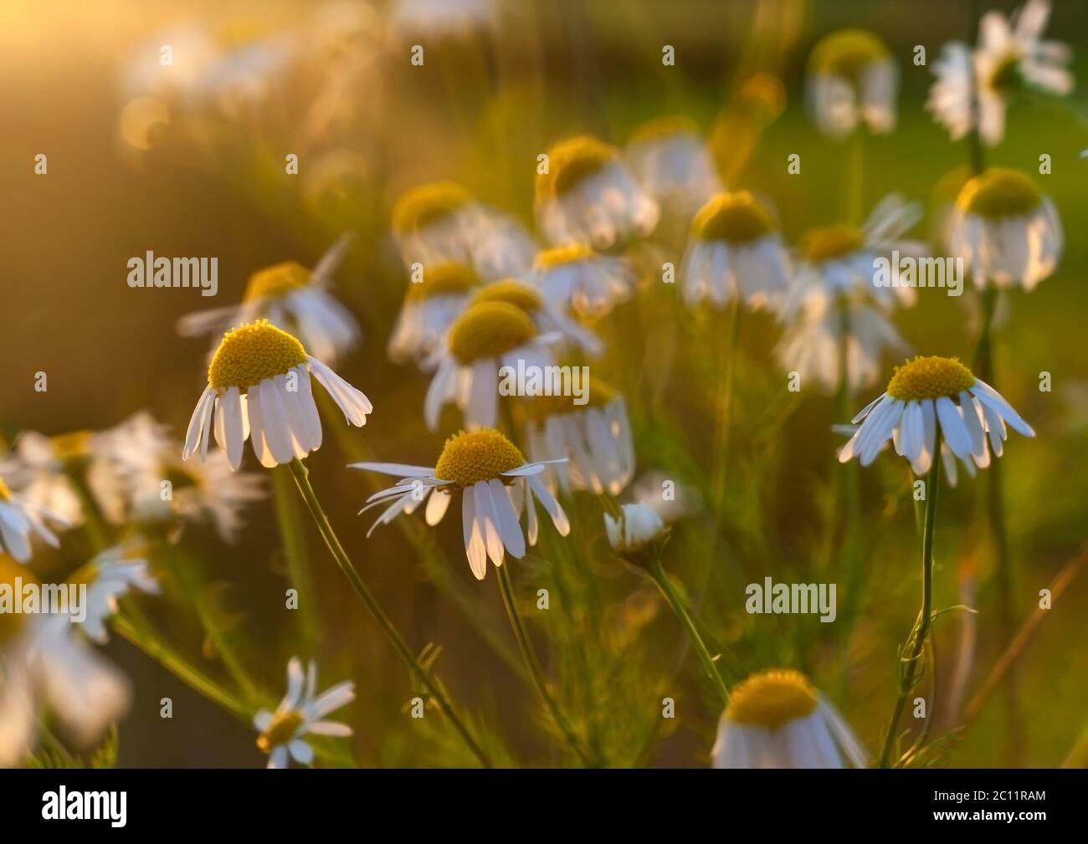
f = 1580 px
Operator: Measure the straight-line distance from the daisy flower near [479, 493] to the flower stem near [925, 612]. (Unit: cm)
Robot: 3.8
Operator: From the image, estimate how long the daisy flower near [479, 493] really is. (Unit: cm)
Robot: 1.9
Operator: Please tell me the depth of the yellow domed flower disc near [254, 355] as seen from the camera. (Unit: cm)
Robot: 13.6
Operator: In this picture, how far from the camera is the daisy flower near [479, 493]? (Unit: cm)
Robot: 13.5
